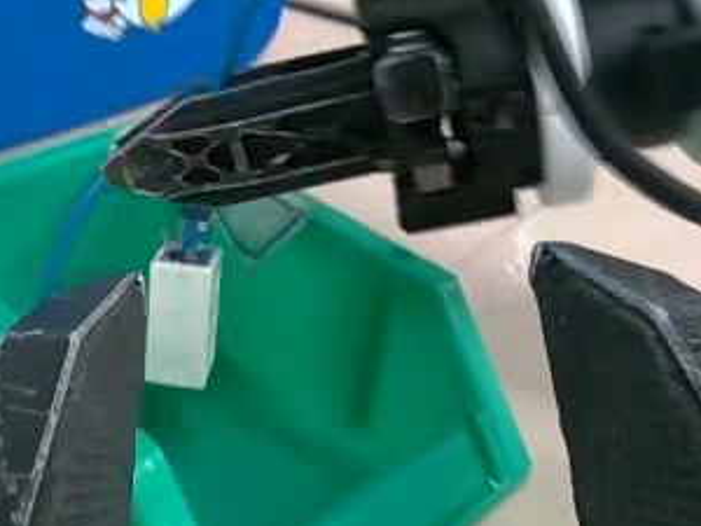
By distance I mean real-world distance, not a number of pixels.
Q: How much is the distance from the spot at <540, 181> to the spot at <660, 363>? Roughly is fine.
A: 0.14m
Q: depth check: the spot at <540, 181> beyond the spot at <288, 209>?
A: no
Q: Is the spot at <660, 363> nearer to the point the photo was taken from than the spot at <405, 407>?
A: yes
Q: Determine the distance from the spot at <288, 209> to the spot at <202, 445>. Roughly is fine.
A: 0.08m
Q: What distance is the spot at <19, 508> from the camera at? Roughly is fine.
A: 0.06m
